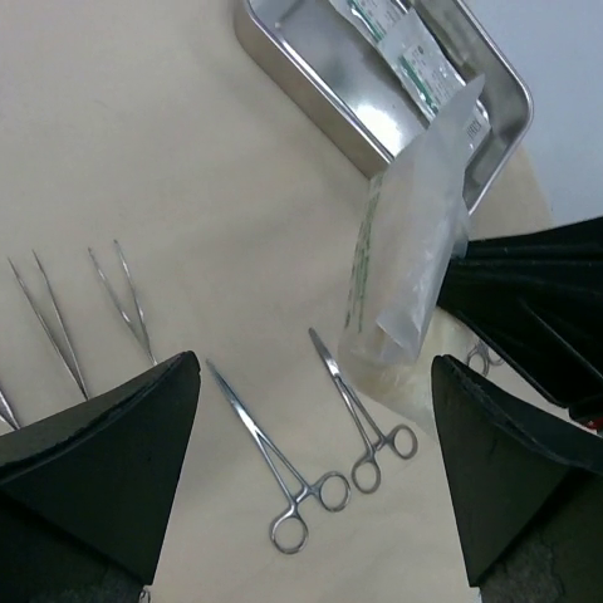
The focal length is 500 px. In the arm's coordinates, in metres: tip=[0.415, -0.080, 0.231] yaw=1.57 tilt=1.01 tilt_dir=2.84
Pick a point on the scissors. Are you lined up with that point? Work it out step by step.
Scissors: pixel (264, 442)
Going straight down, the gripper lands at: (196, 347)
Error right in the picture ≈ 0.051 m
Error up in the picture ≈ -0.070 m
Picture right, in the arm's axes = (cos(yaw), sin(yaw)) = (cos(1.57), sin(1.57)) = (0.001, 1.000)
Picture up, in the arm's axes = (-sin(yaw), cos(yaw)) = (-1.000, 0.001)
Move = error right × picture right + error up × picture up = 0.051 × (0.001, 1.000) + (-0.070) × (-1.000, 0.001) = (0.070, 0.051) m
Target = tip + move = (0.415, -0.080) + (0.070, 0.051) = (0.485, -0.029) m
Length of the move = √(0.070² + 0.051²) = 0.087 m
Lined up (within 0.02 m)? 0.087 ≥ 0.02, so no
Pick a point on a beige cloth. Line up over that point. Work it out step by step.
Beige cloth: pixel (97, 122)
Going straight down, the gripper lands at: (196, 347)
Error right in the picture ≈ -0.068 m
Error up in the picture ≈ 0.145 m
Picture right, in the arm's axes = (cos(yaw), sin(yaw)) = (cos(1.57), sin(1.57)) = (0.001, 1.000)
Picture up, in the arm's axes = (-sin(yaw), cos(yaw)) = (-1.000, 0.001)
Move = error right × picture right + error up × picture up = -0.068 × (0.001, 1.000) + 0.145 × (-1.000, 0.001) = (-0.145, -0.068) m
Target = tip + move = (0.415, -0.080) + (-0.145, -0.068) = (0.270, -0.148) m
Length of the move = √((-0.145)² + (-0.068)²) = 0.160 m
Lined up before moving (within 0.02 m)? 0.160 ≥ 0.02, so no
